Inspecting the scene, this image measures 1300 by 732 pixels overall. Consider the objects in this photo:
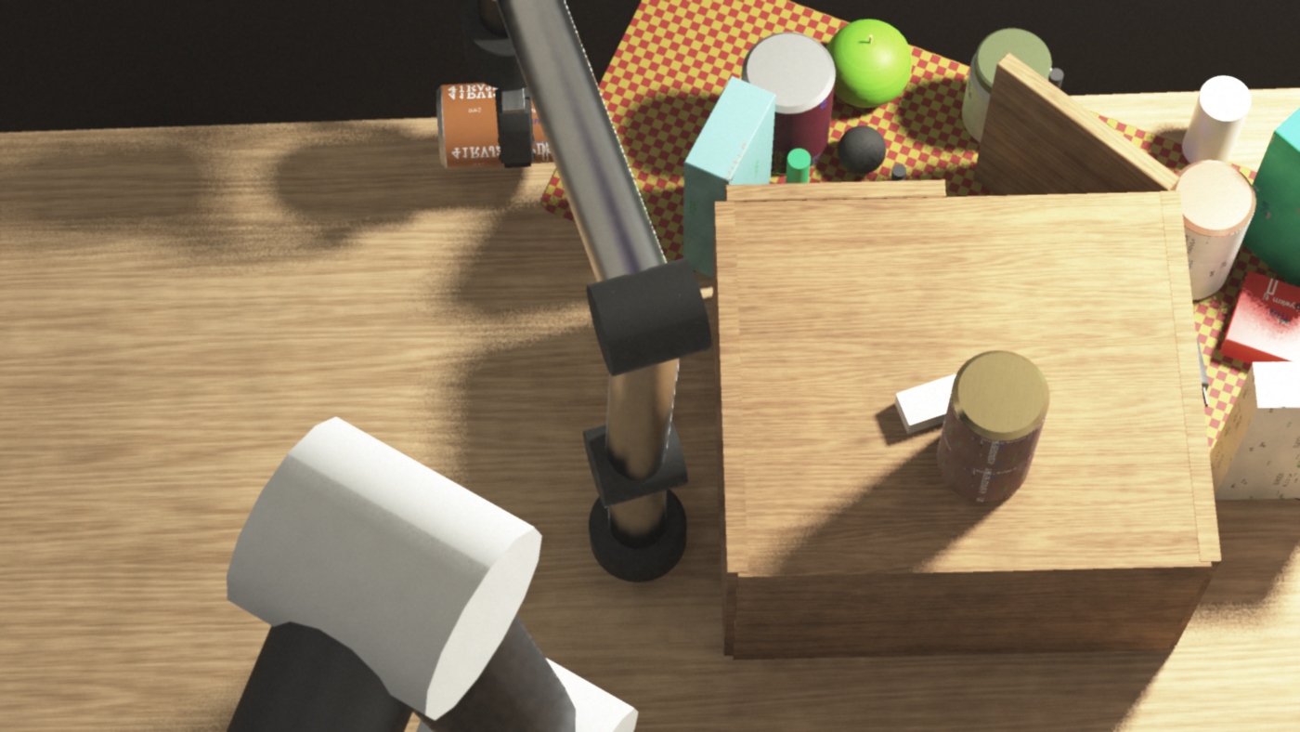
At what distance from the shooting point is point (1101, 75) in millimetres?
2903

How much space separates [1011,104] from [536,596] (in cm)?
52.6

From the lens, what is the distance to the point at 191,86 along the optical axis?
2.860m

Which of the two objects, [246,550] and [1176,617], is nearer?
[246,550]

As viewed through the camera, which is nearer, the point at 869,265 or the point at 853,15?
the point at 869,265

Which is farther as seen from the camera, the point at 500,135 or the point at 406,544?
the point at 500,135

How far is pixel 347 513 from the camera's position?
1.317 meters

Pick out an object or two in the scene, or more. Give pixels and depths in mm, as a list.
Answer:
- box [725,162]: 2069 mm

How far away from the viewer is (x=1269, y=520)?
2.140 meters

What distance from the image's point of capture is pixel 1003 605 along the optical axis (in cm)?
199.2

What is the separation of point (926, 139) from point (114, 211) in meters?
0.670

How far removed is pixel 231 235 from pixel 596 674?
0.480 meters

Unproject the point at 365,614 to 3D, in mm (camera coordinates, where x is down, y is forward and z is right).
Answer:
(118, 1309, -135)

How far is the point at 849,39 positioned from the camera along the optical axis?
224.3 cm

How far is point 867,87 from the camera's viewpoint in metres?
2.240

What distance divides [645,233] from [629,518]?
403 mm

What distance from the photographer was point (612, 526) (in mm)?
2082

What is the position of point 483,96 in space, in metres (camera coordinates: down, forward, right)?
(-0.212, 2.168, -0.131)
